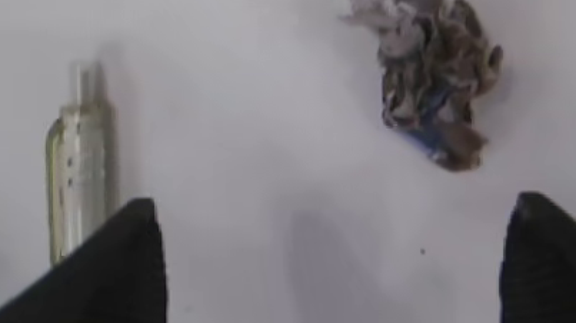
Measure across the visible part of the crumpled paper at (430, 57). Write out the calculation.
Physical size ≈ 2.6 cm
Endpoints: (382, 77), (487, 36)
Apparent size = √((487 − 382)² + (77 − 36)²) = 113 px
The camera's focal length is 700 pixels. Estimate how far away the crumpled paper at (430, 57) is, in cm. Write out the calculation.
Distance from the camera = focal length × physical size ÷ apparent size = 700 × 2.6 ÷ 113 = 16.1 cm
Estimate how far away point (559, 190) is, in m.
0.17
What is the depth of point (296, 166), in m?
0.18
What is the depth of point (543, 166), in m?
0.17
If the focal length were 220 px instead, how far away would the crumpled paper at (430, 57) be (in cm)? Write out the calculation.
Distance from the camera = focal length × physical size ÷ apparent size = 220 × 2.6 ÷ 113 = 5.1 cm
